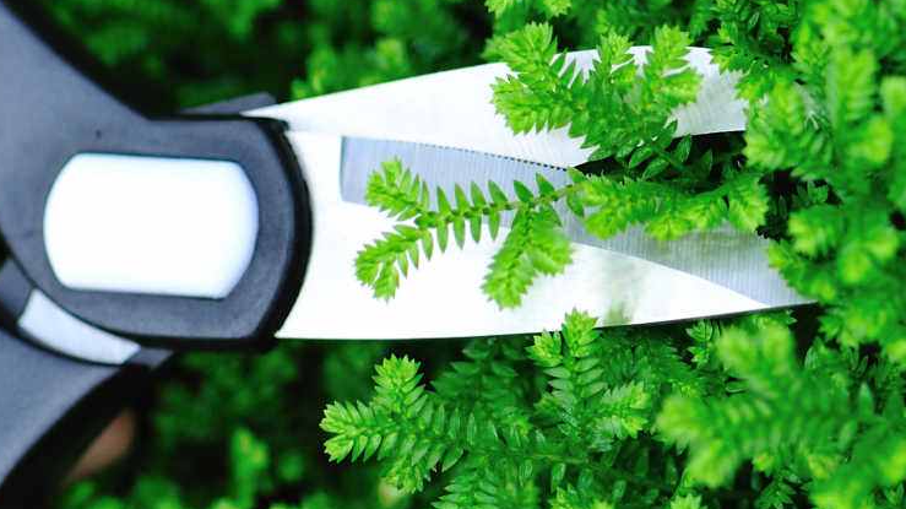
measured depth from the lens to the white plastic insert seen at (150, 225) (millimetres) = 273
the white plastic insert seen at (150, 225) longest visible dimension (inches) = 1
